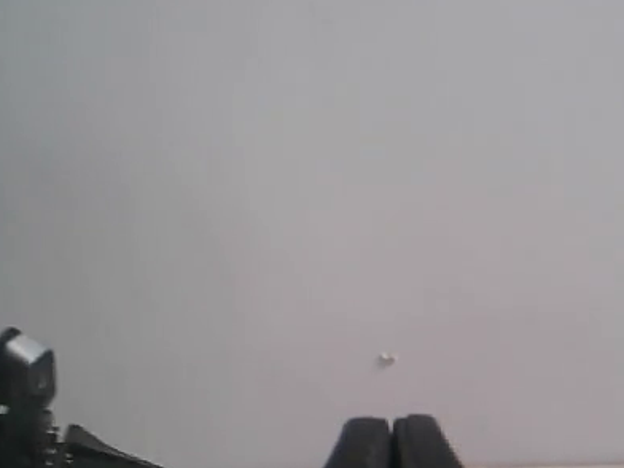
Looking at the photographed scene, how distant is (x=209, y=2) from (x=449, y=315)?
38.7cm

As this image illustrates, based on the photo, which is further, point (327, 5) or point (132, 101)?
point (132, 101)

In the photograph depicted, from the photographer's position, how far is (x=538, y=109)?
65.6cm

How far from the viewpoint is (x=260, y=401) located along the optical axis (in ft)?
2.98

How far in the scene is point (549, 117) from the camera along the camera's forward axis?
65.4cm

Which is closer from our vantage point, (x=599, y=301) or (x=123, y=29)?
(x=599, y=301)

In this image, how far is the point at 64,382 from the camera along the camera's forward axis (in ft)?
3.50

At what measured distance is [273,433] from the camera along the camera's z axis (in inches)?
36.01

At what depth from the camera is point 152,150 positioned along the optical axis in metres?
0.88

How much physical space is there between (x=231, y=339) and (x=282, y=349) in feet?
0.22

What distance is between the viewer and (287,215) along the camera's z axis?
0.82 meters

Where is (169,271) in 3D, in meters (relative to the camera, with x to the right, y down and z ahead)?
(-0.162, 0.043, 0.915)

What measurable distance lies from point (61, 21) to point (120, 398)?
459 millimetres

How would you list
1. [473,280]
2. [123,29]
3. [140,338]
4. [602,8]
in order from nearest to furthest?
1. [602,8]
2. [473,280]
3. [123,29]
4. [140,338]

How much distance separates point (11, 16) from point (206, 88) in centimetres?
25.5

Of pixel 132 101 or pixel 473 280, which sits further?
pixel 132 101

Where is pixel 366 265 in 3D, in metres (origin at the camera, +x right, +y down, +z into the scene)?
(0.055, 0.031, 0.785)

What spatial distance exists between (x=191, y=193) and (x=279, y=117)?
14.5 centimetres

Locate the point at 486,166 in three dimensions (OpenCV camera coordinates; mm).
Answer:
(156, -61, 694)

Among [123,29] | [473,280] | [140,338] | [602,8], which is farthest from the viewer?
[140,338]

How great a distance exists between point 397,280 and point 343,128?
6.26 inches

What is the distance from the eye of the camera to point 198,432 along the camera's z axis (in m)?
0.98

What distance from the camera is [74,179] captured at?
94.2 cm
